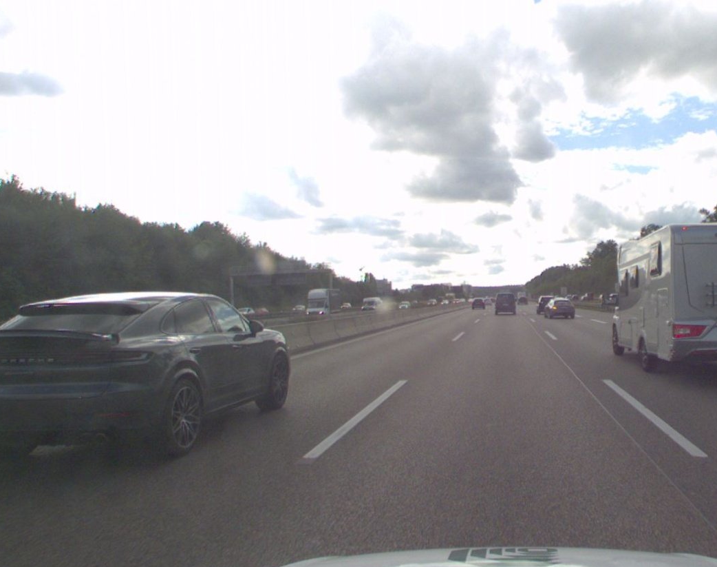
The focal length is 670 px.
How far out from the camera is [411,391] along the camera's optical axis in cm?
1103

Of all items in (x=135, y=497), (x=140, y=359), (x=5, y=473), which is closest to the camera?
(x=5, y=473)

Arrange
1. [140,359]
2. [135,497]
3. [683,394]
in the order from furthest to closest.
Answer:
[683,394], [140,359], [135,497]

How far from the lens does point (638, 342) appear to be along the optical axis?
13137 mm

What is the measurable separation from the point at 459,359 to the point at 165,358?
10.5 meters

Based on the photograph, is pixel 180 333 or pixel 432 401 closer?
pixel 180 333

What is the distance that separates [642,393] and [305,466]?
5.77 meters

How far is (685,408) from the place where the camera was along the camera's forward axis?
814 centimetres

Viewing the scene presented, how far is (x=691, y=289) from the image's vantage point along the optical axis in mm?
9457

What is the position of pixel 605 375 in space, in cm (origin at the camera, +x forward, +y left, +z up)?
(1199, -475, -172)

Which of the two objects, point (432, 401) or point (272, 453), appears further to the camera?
point (432, 401)

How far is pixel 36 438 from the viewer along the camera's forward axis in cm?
509

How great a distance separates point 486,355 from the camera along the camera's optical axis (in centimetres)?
1719

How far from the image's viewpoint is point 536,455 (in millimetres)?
6182

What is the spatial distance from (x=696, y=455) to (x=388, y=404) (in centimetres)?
480

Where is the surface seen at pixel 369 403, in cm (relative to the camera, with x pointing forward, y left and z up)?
(990, -25, -173)

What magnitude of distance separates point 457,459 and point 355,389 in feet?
18.0

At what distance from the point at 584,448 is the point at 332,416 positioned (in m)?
3.72

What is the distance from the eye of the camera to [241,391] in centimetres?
870

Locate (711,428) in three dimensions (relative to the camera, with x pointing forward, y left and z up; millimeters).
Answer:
(6748, -3924, -1588)

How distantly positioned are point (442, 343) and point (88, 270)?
2795 inches

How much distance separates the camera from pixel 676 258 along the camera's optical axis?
10.1 m

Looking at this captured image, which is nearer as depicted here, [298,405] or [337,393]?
[298,405]
